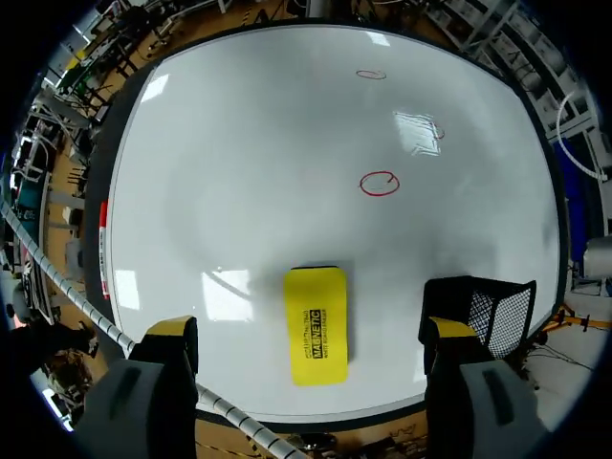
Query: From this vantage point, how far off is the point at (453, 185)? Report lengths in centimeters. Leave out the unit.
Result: 18.5
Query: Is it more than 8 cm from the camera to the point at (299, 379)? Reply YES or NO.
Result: YES
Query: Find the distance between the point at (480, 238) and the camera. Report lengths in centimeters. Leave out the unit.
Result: 18.1
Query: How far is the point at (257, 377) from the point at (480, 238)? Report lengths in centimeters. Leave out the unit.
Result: 30.0
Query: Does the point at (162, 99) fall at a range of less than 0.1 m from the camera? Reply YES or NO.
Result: NO
